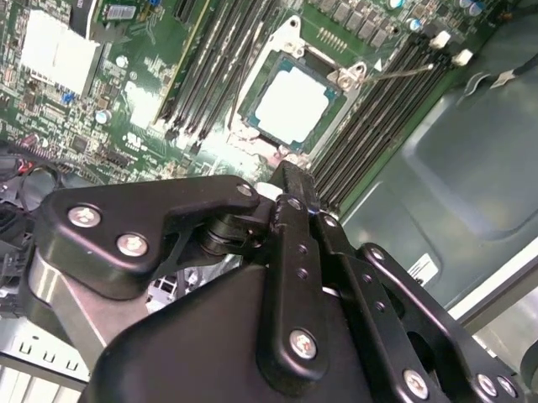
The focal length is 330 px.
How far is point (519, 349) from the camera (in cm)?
28.7
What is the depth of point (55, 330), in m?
0.076
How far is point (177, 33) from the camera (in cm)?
22.8
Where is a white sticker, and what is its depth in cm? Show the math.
Position in the image: (424, 269)
Endpoints: (416, 261), (432, 277)
Size in pixels = sqrt((432 - 416)**2 + (277 - 261)**2) = 23 px
Actual size ~ 1.3 cm
Distance = focal length * actual size / size in pixels = 330 * 1.3 / 23 = 18.7 cm
